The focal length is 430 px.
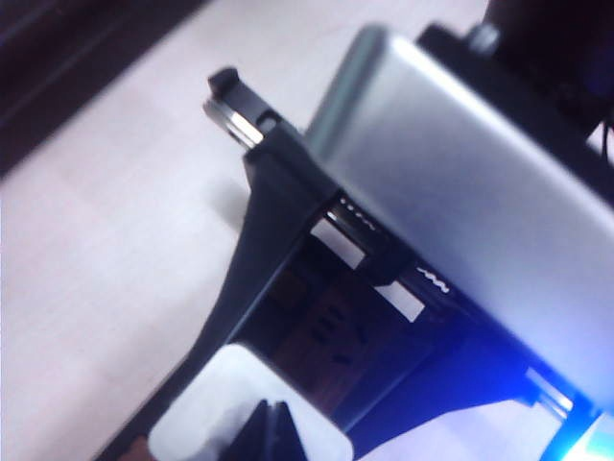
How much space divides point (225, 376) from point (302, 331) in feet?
0.241

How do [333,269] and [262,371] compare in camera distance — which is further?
[333,269]

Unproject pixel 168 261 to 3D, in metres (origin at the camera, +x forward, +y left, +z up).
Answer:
(0.206, 0.069, -0.014)

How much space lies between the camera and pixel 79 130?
208 mm

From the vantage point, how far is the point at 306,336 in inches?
7.06

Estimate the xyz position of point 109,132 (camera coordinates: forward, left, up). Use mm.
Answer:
(211, 99, 48)

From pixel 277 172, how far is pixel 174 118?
0.113 m

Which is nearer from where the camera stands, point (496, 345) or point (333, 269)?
point (496, 345)

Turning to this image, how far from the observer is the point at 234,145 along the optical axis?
22.4 cm

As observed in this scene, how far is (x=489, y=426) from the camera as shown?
0.745 ft

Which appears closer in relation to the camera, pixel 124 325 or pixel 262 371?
pixel 262 371

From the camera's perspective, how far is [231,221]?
0.216 meters

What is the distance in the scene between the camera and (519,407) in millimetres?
233

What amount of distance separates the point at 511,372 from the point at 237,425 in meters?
0.077

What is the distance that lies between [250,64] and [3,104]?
0.115m

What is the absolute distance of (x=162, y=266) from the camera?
205 millimetres

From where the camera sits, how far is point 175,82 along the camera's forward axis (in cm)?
22.3
